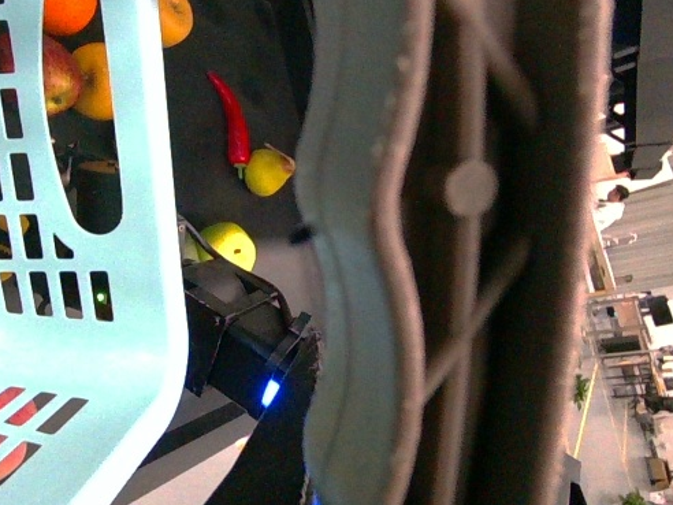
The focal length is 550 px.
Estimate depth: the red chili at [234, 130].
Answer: Approximately 76.7 cm.
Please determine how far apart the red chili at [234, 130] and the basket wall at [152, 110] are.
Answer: Approximately 57.0 cm.
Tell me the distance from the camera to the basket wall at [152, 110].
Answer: Approximately 21.3 cm.
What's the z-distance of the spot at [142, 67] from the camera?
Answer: Approximately 21.0 cm.
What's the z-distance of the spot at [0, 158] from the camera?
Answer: Approximately 21.1 cm.
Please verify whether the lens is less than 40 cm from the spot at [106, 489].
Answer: Yes.
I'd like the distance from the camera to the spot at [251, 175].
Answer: Approximately 77.9 cm.
